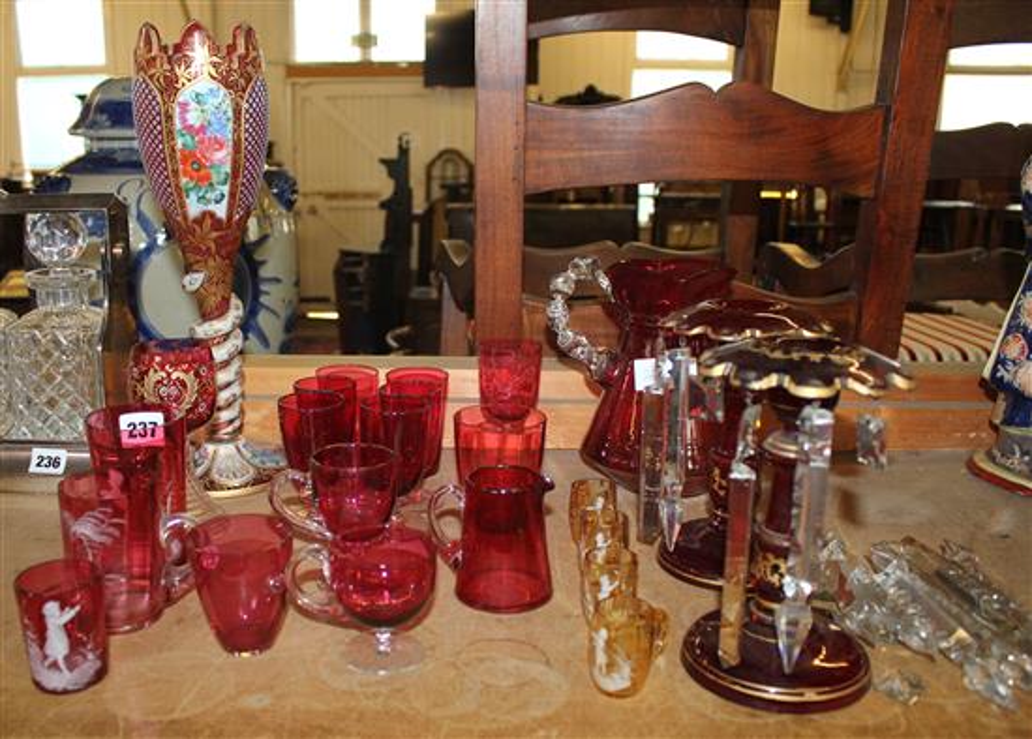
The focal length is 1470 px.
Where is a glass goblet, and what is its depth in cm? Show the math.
Position in the image: (383, 593)
Opposite edges: (381, 674), (391, 524)
Size in pixels = √((391 - 381)² + (674 - 524)²) = 150 px
Actual size ≈ 11.9 cm
Distance from the camera = focal length · actual size / size in pixels = 1470 · 11.9 / 150 = 116.6 cm
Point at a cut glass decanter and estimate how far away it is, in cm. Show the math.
Position in the image: (55, 336)
Opposite edges: (51, 439), (60, 212)
Size in pixels = √((60 - 51)² + (439 - 212)²) = 227 px
Actual size ≈ 22.7 cm
Distance from the camera = focal length · actual size / size in pixels = 1470 · 22.7 / 227 = 147.0 cm
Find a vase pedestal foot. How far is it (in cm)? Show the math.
Position in the image: (766, 676)
Opposite edges: (682, 657), (869, 678)
Size in pixels = √((869 - 682)² + (678 - 657)²) = 188 px
Actual size ≈ 14.4 cm
Distance from the camera = focal length · actual size / size in pixels = 1470 · 14.4 / 188 = 112.6 cm
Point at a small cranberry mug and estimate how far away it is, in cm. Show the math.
Position in the image: (121, 546)
Opposite edges: (81, 473), (158, 616)
Size in pixels = √((158 - 81)² + (616 - 473)²) = 162 px
Actual size ≈ 13.4 cm
Distance from the camera = focal length · actual size / size in pixels = 1470 · 13.4 / 162 = 121.6 cm
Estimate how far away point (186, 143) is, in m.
1.34
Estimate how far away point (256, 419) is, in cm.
160.5
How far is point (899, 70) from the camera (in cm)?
149.7
